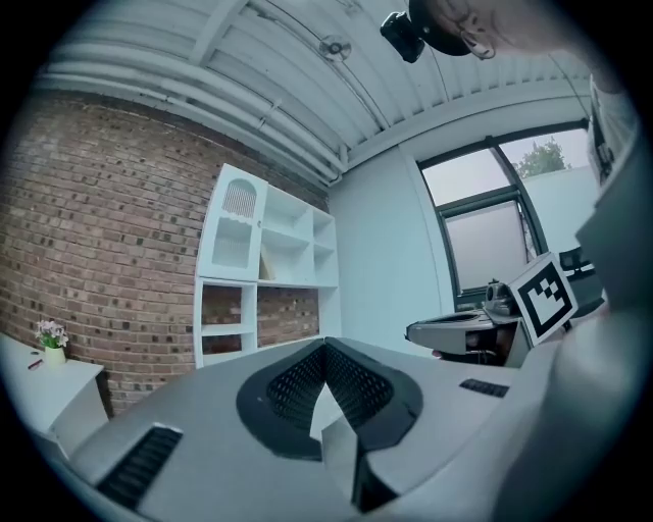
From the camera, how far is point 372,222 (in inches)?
58.39

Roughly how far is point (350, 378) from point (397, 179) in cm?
172.4

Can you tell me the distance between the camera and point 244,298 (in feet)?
2.801

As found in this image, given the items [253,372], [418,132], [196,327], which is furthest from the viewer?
[418,132]

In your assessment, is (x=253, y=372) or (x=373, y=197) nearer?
(x=253, y=372)

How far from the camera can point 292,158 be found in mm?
1378

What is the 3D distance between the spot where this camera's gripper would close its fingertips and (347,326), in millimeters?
1505

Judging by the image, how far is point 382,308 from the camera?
1.292m

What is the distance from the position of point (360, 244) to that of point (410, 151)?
1.152 metres

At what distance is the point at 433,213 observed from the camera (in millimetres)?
1126

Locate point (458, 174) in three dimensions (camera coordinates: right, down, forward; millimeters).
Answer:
(1353, -896, 1172)

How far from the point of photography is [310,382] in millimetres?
82

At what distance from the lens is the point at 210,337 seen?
74.4cm

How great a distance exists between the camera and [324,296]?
1.369 metres

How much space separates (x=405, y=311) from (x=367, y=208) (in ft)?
3.509

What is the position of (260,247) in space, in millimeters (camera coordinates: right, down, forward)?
(-389, -84, 857)

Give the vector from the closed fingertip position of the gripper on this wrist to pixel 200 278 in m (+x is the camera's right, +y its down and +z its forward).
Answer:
(-0.572, 0.024, 0.461)

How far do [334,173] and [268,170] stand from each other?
72.1 centimetres

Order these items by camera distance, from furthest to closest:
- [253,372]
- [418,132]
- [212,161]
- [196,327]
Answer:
[418,132], [212,161], [196,327], [253,372]

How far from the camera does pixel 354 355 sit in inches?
3.14

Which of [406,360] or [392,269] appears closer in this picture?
[406,360]

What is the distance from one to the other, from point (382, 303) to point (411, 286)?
0.295 metres

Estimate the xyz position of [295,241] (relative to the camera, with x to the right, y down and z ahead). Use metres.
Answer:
(-0.231, -0.150, 1.100)

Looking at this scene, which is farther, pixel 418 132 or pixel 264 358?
pixel 418 132

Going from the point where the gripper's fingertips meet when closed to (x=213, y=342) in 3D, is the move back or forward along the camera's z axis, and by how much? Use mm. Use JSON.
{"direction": "forward", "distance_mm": 641}

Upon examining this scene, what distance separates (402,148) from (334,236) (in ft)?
4.122

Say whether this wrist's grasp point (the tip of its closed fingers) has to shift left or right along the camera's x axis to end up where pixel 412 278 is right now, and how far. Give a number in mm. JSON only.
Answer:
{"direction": "right", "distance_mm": 696}
